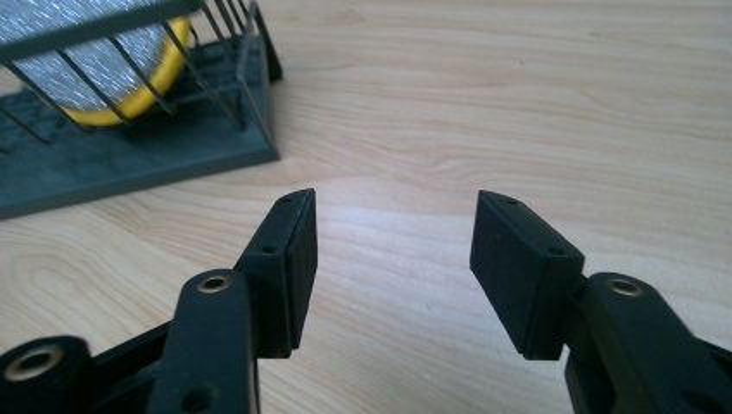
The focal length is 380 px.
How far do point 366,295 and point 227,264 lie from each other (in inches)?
3.15

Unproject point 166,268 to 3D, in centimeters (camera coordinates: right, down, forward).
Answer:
(-11.0, 3.4, 20.7)

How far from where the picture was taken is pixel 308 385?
0.16 metres

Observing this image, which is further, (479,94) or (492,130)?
(479,94)

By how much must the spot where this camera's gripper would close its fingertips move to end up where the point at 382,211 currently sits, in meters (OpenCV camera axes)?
(0.000, -0.004, 0.090)

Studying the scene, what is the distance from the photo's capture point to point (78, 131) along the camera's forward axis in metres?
0.26

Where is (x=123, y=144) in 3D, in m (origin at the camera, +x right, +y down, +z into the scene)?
(-0.164, -0.042, 0.252)

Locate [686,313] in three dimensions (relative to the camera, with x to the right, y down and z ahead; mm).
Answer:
(128, 43, 149)

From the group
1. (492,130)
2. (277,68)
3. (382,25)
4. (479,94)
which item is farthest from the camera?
(382,25)

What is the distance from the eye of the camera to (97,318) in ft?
0.65

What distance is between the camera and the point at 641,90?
21.7cm

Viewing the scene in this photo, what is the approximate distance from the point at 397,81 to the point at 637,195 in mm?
160

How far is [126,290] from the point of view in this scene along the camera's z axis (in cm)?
20.4

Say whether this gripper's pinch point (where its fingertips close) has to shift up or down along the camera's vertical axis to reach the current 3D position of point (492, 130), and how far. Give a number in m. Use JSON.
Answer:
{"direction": "up", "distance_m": 0.052}

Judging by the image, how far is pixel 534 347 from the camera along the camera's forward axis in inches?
3.10

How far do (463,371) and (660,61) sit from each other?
0.733 ft

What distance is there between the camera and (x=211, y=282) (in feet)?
0.23

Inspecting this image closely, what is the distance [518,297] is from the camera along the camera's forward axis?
0.08 meters

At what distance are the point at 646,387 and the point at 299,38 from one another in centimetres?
33.7

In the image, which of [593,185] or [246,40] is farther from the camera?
[246,40]

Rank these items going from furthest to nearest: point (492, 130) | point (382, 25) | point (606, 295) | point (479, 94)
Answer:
point (382, 25), point (479, 94), point (492, 130), point (606, 295)

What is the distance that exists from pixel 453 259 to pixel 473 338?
0.123 feet

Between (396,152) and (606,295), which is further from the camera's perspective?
(396,152)

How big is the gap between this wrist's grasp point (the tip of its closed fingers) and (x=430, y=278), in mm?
72

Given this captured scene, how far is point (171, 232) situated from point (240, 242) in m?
0.05

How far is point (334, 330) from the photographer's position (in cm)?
17.0

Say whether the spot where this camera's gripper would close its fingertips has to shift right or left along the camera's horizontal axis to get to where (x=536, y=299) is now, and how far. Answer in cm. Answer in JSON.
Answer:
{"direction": "right", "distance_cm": 2.5}
